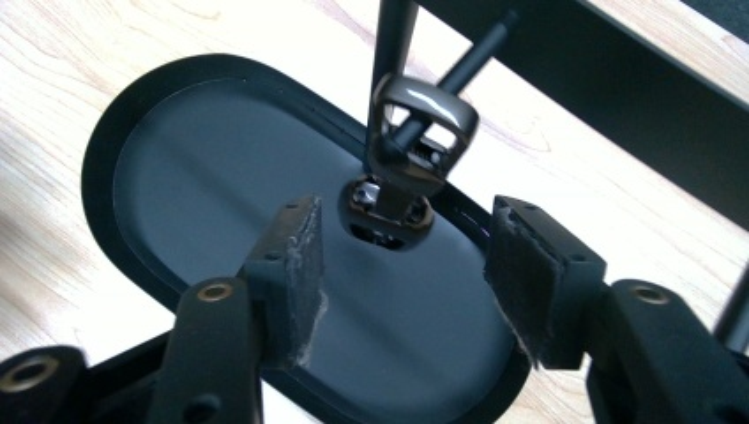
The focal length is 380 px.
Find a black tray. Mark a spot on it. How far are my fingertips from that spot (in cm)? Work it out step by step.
Where the fingertips would meet: at (403, 241), depth: about 11.2 cm
Black tray: at (219, 142), depth: about 25.9 cm
Forward = object depth - fingertip depth = 25.9 - 11.2 = 14.7 cm
Right of the fingertips: about -11.3 cm
Down from the fingertips: about -5.6 cm
Total distance = sqrt(forward^2 + right^2 + down^2) = sqrt(14.7^2 + (-11.3)^2 + (-5.6)^2) = 19.4 cm
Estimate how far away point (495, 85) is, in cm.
28.3
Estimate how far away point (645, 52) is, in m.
0.067
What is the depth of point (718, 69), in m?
0.298
